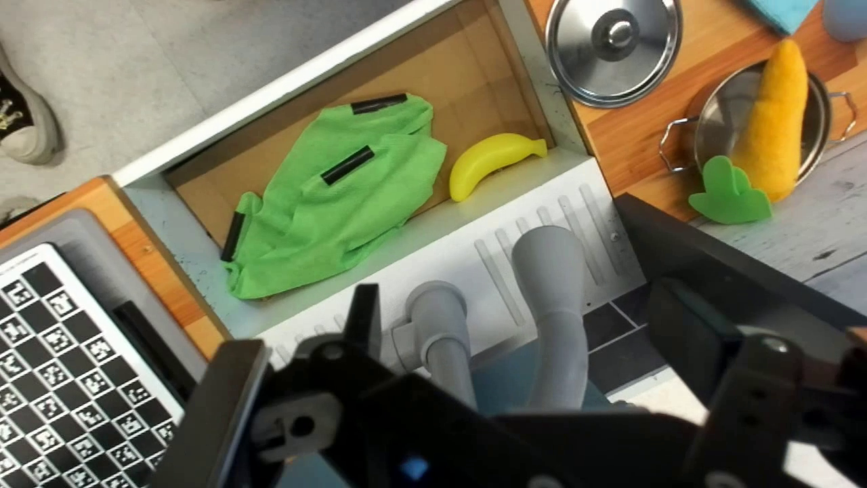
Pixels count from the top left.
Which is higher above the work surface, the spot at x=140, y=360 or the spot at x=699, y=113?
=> the spot at x=140, y=360
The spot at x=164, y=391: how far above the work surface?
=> 5.0 centimetres
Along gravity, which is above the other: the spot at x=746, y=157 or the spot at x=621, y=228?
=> the spot at x=746, y=157
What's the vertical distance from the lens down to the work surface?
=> 37.5 centimetres
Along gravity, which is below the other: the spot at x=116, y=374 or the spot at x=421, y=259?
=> the spot at x=421, y=259
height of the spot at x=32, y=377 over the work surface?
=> 5.3 centimetres
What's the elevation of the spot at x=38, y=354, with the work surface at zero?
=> 5.2 centimetres
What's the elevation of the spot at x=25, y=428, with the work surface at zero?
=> 5.4 centimetres
